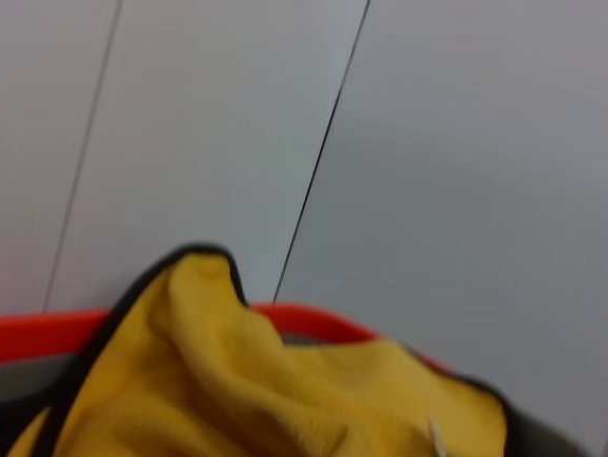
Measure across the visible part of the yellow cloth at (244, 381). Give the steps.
Actual span ≈ 25.2 cm
Edges: (88, 375), (484, 391)
Apparent span = √((484 - 88)² + (391 - 375)²) = 396 px
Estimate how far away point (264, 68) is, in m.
0.562
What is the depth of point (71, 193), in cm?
40.3
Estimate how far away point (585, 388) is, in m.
0.678
